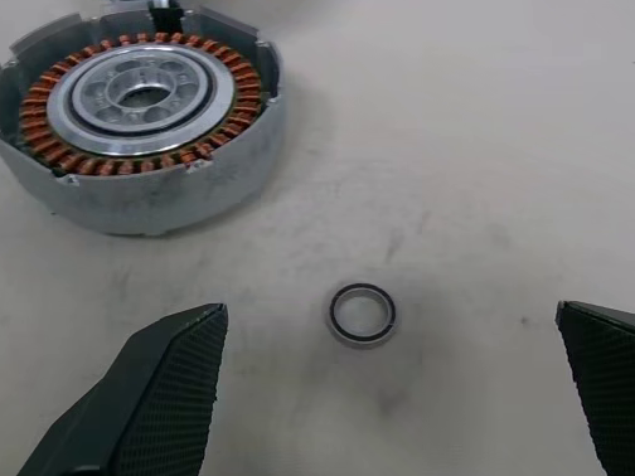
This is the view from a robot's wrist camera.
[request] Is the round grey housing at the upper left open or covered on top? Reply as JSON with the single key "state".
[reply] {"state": "open"}
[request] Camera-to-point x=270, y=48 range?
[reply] 17.5 cm
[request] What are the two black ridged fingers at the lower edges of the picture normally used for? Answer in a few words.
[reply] Gripping and holding objects
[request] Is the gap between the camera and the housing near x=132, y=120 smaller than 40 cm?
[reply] yes
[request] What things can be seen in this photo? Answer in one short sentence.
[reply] A round grey motor part with copper windings, a small dark-edged ring and two black gripper fingers are on or above a pale surface.
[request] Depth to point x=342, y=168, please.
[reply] 17.7 cm
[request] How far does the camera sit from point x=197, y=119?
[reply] 15.9 cm
